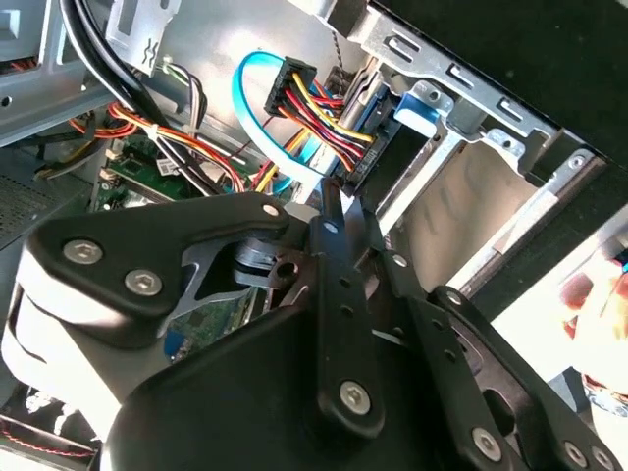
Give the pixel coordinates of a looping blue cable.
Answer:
(238, 95)

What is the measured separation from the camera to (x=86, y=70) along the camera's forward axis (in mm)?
239

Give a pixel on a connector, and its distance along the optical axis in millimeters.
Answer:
(286, 82), 158 millimeters

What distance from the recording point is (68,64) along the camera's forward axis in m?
0.218

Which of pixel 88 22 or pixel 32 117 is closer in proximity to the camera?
pixel 88 22

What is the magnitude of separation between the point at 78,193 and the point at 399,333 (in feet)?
1.114

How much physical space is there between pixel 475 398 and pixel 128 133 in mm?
291

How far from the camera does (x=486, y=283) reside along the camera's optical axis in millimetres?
168

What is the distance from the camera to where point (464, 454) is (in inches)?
2.48

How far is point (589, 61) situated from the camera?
0.398ft

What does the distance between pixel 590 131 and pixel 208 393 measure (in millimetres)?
145

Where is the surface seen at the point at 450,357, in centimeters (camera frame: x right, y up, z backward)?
(3.1, -2.8, -8.7)

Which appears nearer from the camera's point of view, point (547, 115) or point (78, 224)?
point (78, 224)

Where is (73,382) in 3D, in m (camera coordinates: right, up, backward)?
(-0.044, -0.027, -0.071)

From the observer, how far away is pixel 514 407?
0.092 metres

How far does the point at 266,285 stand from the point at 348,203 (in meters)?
0.068

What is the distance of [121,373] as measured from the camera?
2.60 inches

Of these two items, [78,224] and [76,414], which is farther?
[76,414]

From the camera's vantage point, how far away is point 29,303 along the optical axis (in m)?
0.073
